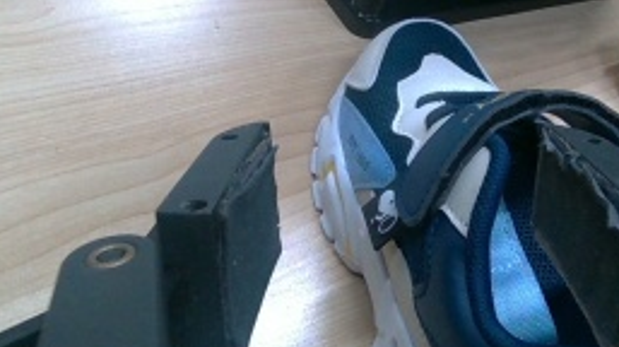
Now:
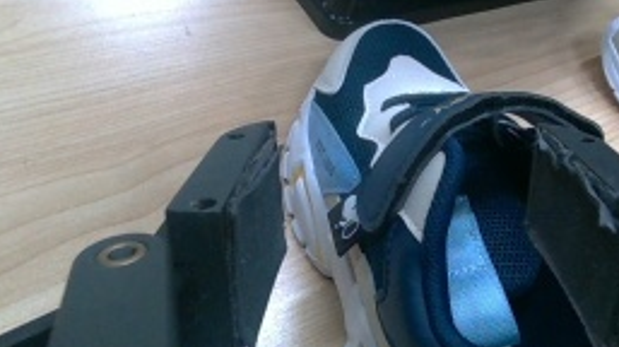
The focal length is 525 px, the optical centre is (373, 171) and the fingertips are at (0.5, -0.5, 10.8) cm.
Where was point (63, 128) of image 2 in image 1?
[95, 116]
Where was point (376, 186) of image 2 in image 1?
[417, 181]
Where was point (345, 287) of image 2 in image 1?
[376, 283]
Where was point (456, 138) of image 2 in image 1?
[499, 134]
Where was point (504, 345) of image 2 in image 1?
[550, 342]
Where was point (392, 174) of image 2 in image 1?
[434, 168]
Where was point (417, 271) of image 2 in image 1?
[461, 265]
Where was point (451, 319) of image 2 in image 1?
[495, 314]
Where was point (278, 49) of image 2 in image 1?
[306, 45]
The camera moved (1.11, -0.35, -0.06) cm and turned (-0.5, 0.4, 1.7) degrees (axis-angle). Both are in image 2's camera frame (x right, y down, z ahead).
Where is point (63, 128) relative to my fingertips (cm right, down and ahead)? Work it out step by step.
Same point in image 1: (95, 116)
Lens distortion: small
Without the rotation = (95, 116) rotated by (0.5, -0.4, -1.7) degrees = (88, 120)
Parallax in x = 88 - 63 = 25 px
Pixels from centre = 88 - 373 = -285 px
Depth = (focal length * move right - pixels from centre * move ahead) / parallax = (525 * 1.11 - (-285) * (-0.06)) / 25 = (582.75 - 17.1) / 25 = 565.65 / 25 = 22.6 cm
Right of the camera ~ -13.5 cm
Down from the camera ~ -1.8 cm
From the fingertips = (right, down, depth) - fingertips = (-13.5, -1.8, 22.6) - (0.5, -0.5, 10.8) = (-14.0, -1.3, 11.8) cm
Between the fingers? no
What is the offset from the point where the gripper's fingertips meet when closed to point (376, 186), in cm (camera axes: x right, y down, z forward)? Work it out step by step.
Same point in image 1: (417, 181)
Lens distortion: small
Without the rotation = (417, 181) rotated by (0.5, -0.4, -1.7) degrees = (414, 175)
Parallax in x = 414 - 376 = 38 px
Pixels from centre = 414 - 373 = 41 px
Depth = (focal length * move right - pixels from centre * move ahead) / parallax = (525 * 1.11 - 41 * (-0.06)) / 38 = (582.75 - (-2.46)) / 38 = 585.21 / 38 = 15.4 cm
Right of the camera = (x - centre x) * depth / focal length = (376 - 373) * 15.4 / 525 = 0.1 cm
Down from the camera = (y - centre y) * depth / focal length = (186 - 171) * 15.4 / 525 = 0.4 cm
From the fingertips = (right, down, depth) - fingertips = (0.1, 0.4, 15.4) - (0.5, -0.5, 10.8) = (-0.4, 0.9, 4.6) cm
Between the fingers? no
